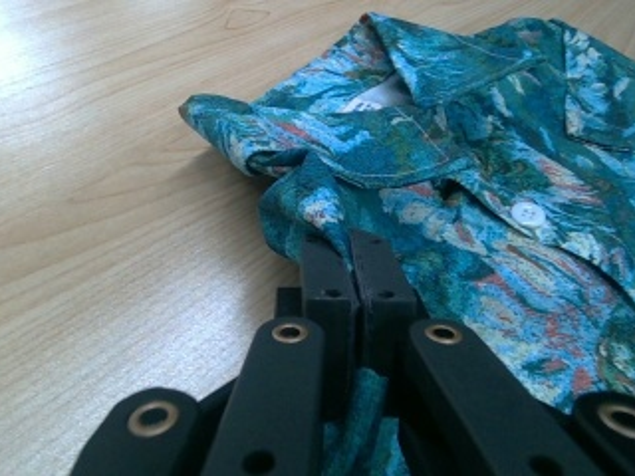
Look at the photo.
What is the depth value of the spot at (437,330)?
7.4 cm
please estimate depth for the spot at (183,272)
13.9 cm
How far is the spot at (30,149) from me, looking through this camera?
15.2 cm
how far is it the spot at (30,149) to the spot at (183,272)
7.6 cm
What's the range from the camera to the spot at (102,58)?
18.6 cm
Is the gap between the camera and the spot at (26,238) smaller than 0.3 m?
yes
